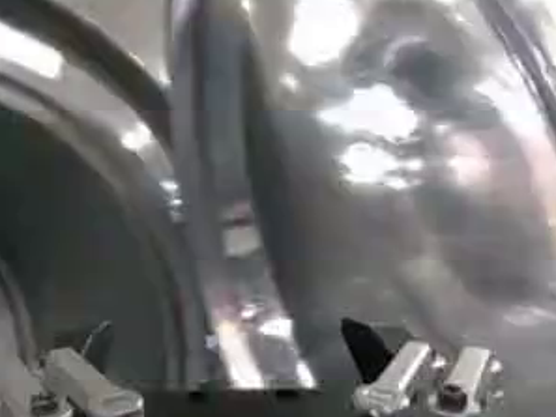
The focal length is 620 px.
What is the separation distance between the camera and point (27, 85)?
0.456 metres

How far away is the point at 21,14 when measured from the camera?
0.459 m

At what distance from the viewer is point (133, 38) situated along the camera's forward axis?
534 mm

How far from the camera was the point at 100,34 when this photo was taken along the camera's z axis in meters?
0.502

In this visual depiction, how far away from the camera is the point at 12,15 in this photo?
0.454 metres
